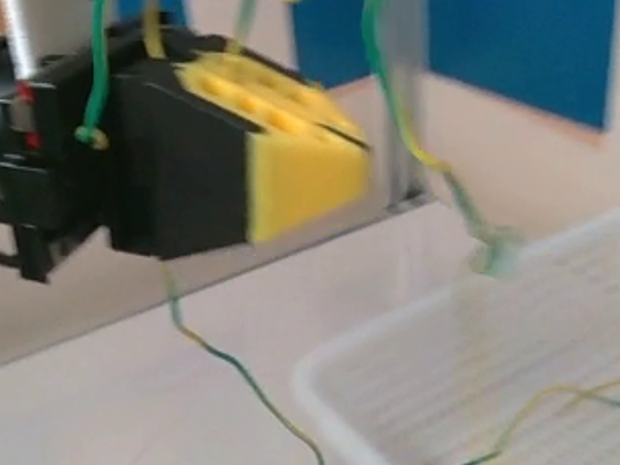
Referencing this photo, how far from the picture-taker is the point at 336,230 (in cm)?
93.8

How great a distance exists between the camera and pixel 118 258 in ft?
2.712

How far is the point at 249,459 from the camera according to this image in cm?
58.6

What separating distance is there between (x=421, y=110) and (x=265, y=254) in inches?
9.48

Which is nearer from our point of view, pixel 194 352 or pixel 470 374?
pixel 470 374

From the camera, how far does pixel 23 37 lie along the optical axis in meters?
0.234

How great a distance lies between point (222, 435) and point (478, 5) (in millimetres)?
480

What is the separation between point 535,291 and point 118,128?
434 mm

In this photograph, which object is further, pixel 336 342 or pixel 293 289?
pixel 293 289

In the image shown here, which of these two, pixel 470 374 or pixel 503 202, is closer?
pixel 470 374

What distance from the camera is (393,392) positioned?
55.1 centimetres

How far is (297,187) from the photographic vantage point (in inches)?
9.39

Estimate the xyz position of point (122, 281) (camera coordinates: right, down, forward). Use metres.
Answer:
(-0.200, 0.052, 0.839)

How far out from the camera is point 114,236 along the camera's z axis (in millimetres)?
259

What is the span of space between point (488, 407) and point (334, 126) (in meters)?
0.401

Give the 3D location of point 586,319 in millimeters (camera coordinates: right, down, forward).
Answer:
(211, 68, 639)

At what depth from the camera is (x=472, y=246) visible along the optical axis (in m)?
0.825

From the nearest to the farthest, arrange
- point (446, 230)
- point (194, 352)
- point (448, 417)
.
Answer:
1. point (448, 417)
2. point (194, 352)
3. point (446, 230)

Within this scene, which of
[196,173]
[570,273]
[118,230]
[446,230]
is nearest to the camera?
[196,173]

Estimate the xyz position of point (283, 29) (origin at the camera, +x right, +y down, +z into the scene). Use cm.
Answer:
(-2.9, -20.8, 84.0)

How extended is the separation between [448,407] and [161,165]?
397 millimetres

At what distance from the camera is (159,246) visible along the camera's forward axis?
0.253 metres

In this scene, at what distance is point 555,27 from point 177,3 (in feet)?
1.122
